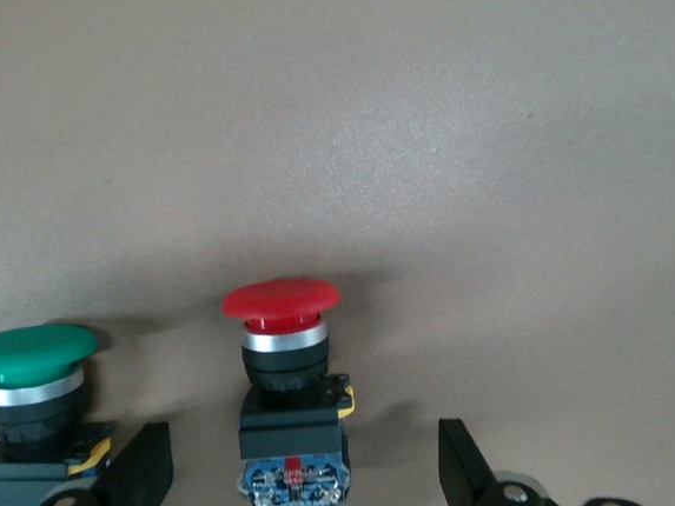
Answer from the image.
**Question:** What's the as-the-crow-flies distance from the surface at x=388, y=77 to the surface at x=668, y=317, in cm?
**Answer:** Somewhere around 14.4 cm.

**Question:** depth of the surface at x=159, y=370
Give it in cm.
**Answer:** About 17.3 cm.

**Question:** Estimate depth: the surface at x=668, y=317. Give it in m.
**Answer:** Depth: 0.178 m.

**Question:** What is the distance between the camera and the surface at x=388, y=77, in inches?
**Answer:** The camera is 6.6 in from the surface at x=388, y=77.

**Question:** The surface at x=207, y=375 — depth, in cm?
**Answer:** Around 17.4 cm.

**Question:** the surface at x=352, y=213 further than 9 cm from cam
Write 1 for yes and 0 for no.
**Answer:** 1

